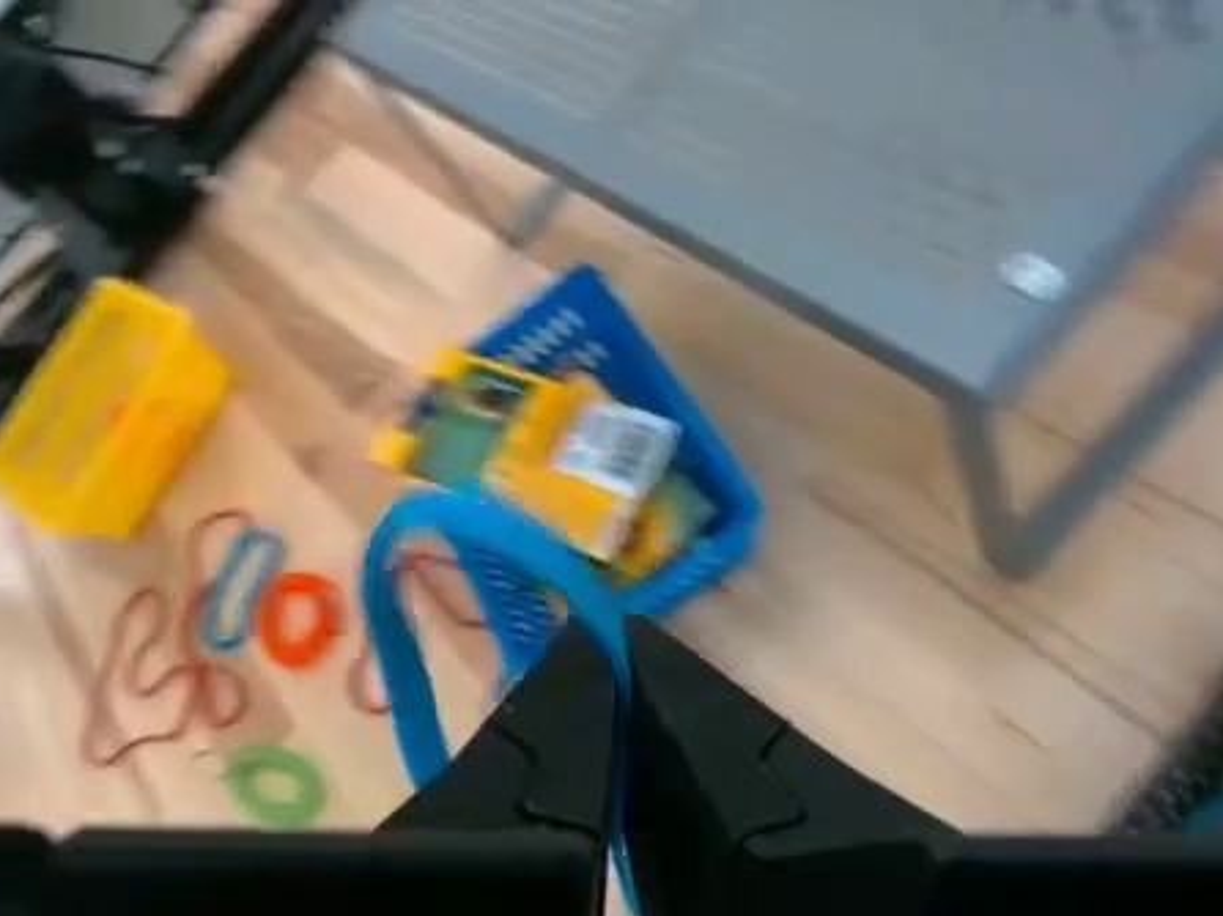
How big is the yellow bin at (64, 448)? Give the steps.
Physical size ≈ 15.8 cm
Edges: (38, 524), (178, 308)
Size in pixels = √((178 - 38)² + (524 - 308)²) = 257 px
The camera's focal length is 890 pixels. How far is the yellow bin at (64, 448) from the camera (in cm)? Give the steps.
Distance = focal length · physical size / size in pixels = 890 · 15.8 / 257 = 54.7 cm
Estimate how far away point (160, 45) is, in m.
0.795
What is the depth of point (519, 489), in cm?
37.0
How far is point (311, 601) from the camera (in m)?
0.474
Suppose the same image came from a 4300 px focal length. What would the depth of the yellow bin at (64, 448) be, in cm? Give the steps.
Distance = focal length · physical size / size in pixels = 4300 · 15.8 / 257 = 264.4 cm
